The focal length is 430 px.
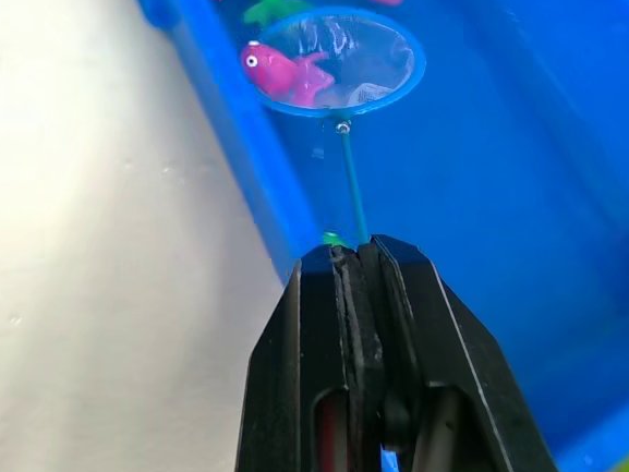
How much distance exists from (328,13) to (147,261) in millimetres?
136

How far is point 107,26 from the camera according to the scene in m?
0.230

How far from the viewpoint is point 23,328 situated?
0.565ft

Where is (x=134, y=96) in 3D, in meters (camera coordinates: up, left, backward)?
(0.070, 0.090, -0.217)

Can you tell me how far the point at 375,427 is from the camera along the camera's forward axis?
0.205 ft

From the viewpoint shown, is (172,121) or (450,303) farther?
(172,121)

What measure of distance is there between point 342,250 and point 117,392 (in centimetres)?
13.2

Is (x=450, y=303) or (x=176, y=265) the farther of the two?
(x=176, y=265)

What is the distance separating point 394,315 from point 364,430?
1.7cm

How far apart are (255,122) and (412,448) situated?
9.3 cm

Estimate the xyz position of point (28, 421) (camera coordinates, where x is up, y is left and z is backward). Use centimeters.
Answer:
(-6.9, 10.6, -16.1)

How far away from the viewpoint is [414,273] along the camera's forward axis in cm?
7.2

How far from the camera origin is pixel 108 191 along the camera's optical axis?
0.198 m

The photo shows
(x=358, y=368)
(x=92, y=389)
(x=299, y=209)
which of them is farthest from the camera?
(x=92, y=389)

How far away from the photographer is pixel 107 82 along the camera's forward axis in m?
0.218

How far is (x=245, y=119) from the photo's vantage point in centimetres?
12.3

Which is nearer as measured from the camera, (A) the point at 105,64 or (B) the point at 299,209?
(B) the point at 299,209

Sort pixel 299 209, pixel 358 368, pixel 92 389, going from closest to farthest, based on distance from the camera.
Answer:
pixel 358 368 < pixel 299 209 < pixel 92 389

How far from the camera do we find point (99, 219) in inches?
7.59

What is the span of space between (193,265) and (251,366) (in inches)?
5.38

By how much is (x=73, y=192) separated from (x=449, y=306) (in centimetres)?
18.5

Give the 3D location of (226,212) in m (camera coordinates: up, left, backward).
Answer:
(0.011, 0.041, -0.201)

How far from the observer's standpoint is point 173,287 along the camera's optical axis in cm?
18.7
